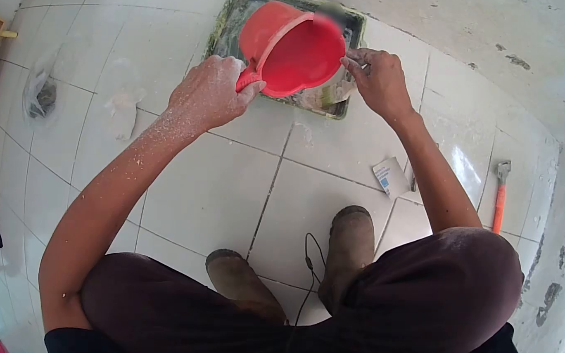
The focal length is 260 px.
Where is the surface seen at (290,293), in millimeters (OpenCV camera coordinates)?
(20, 281, 561)

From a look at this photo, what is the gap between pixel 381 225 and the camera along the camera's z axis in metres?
0.594

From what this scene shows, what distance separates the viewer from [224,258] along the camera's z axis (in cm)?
55.2

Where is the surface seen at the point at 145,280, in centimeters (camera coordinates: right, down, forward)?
(-16.3, 13.0, 25.7)

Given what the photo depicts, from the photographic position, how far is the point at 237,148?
59.3 centimetres

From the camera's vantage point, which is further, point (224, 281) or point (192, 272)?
point (192, 272)

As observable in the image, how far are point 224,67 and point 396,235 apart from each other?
0.554 meters

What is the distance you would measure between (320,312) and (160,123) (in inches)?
18.82

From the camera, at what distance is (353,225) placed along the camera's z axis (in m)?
0.523

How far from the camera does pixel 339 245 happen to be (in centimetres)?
53.0

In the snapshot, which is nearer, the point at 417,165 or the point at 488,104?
the point at 417,165

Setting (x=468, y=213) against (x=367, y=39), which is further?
(x=367, y=39)

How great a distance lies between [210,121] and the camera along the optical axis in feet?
0.941

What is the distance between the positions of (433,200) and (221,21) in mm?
571

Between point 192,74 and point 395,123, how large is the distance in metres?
0.282

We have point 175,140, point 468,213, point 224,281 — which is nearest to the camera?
point 175,140

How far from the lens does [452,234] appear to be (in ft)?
0.648

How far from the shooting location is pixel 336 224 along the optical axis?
1.834 feet

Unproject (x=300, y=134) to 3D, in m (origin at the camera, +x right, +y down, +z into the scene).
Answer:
(0.043, -0.098, 0.584)

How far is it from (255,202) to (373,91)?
0.376 m

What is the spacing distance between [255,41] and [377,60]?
183 millimetres

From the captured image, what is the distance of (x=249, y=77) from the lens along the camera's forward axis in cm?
33.5

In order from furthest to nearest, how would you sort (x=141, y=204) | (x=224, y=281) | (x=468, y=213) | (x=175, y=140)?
(x=141, y=204)
(x=224, y=281)
(x=468, y=213)
(x=175, y=140)
